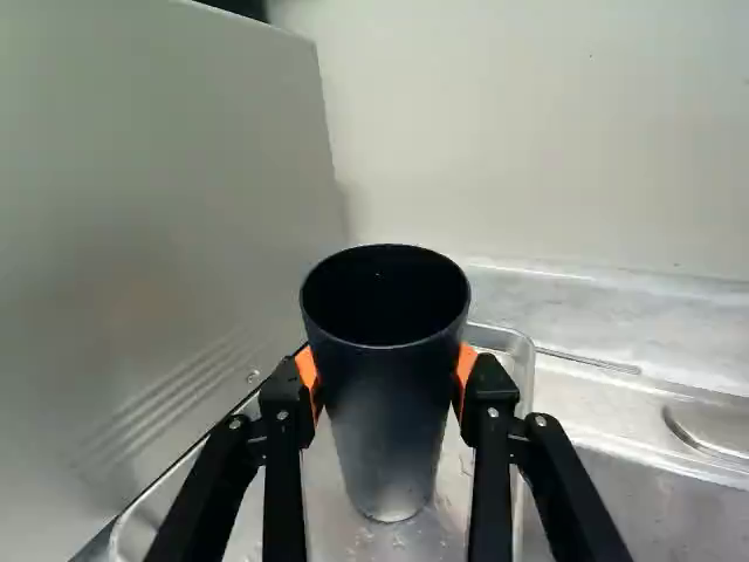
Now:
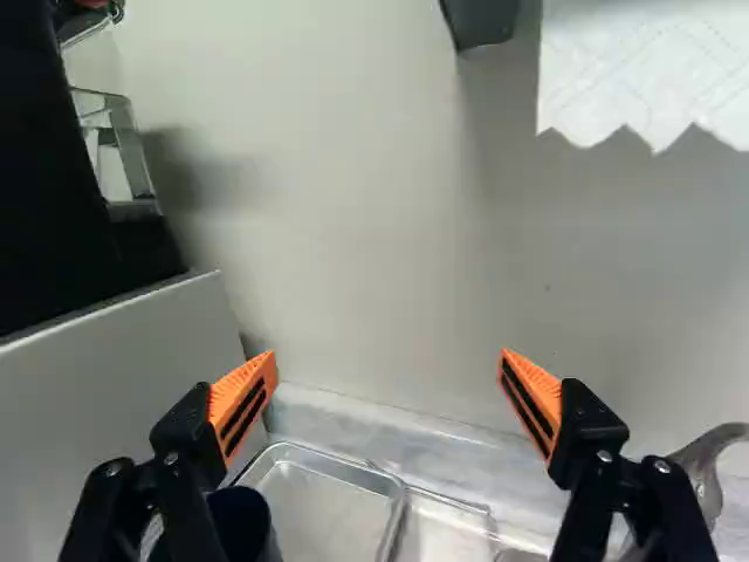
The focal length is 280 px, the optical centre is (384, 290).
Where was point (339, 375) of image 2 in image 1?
[441, 221]
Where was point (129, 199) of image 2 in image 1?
out of view
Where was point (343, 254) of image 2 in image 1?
[476, 21]
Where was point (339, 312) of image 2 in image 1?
[456, 121]
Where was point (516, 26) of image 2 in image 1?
out of view
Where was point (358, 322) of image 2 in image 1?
[481, 133]
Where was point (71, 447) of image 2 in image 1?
[155, 178]
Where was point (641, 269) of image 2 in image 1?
out of view
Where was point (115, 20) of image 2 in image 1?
out of view
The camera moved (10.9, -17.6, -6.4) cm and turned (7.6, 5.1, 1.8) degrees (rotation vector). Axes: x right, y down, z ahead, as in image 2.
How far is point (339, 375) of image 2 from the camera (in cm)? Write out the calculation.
In image 1: (441, 221)
Lens distortion: small
Without the rotation = (441, 221) rotated by (-7.6, -5.1, -1.8) degrees = (413, 259)
Parallax in y = 259 - 375 = -116 px
Pixels from centre = 259 - 290 = -31 px
Depth = (focal length * move down - pixels from centre * move ahead) / parallax = (280 * (-17.6) - (-31) * (-6.4)) / (-116) = (-4928 - 198.4) / (-116) = -5126.4 / (-116) = 44.2 cm
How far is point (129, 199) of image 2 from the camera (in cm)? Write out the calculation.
In image 1: out of view, so can't triangulate
Depth by eye: about 30.2 cm
